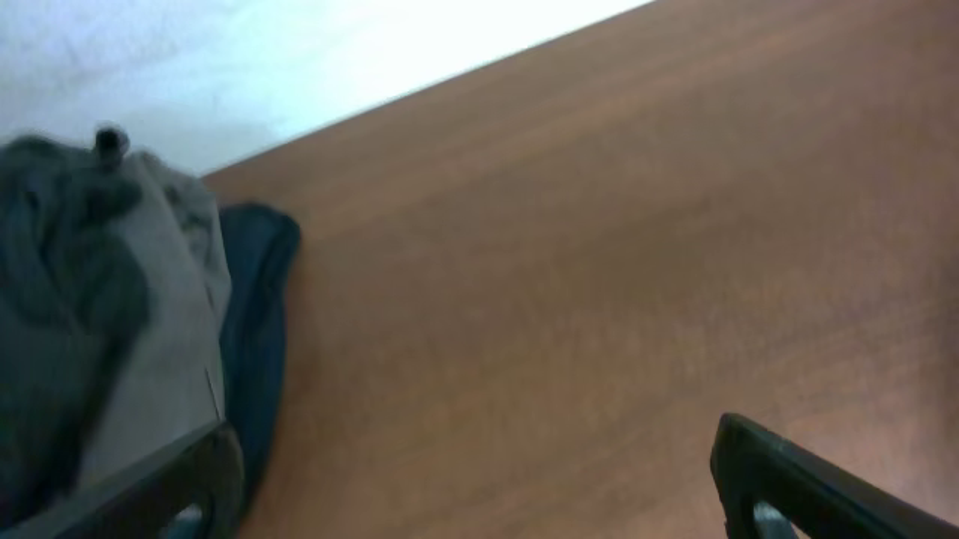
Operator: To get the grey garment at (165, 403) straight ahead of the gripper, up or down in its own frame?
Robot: down
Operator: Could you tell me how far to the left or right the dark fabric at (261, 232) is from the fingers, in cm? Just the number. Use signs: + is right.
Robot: -16.4
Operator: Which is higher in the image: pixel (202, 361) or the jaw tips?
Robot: Pixel (202, 361).
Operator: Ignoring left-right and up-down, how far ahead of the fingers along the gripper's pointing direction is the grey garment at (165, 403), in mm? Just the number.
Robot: 118
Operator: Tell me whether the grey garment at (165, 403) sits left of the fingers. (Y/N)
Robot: Y.
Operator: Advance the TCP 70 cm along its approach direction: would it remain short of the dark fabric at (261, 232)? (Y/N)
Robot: N.
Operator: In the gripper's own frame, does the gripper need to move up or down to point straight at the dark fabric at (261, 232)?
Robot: down
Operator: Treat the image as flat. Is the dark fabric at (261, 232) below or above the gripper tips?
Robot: Above.
